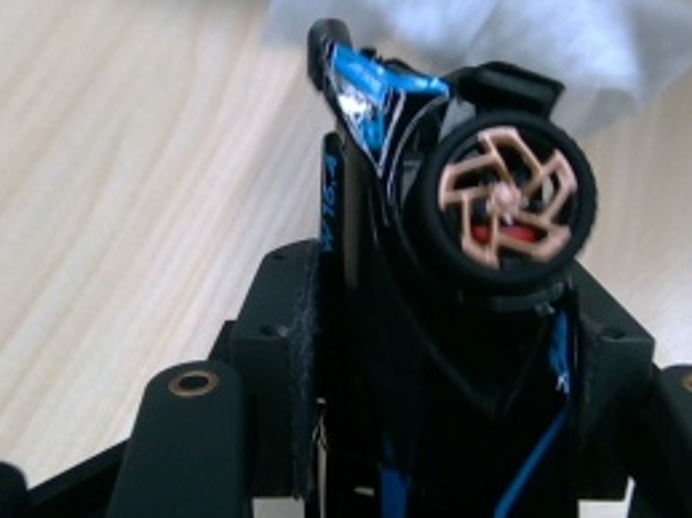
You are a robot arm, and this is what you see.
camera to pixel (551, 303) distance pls about 7.3cm
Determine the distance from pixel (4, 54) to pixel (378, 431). about 26.1cm
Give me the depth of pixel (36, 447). about 17.5cm
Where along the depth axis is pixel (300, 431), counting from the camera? about 7.7cm
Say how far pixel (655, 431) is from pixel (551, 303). about 1.9cm
